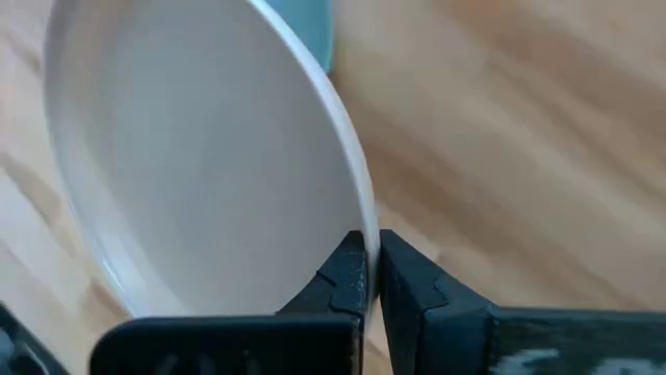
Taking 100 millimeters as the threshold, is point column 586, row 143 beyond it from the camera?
Yes

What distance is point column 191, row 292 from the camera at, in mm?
Approx. 166 millimeters

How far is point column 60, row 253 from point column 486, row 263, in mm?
Approx. 384 millimeters

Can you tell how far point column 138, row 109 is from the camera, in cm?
Approx. 15.8 centimeters

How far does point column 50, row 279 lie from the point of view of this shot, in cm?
Approx. 32.8 centimeters

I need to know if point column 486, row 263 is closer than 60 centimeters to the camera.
Yes

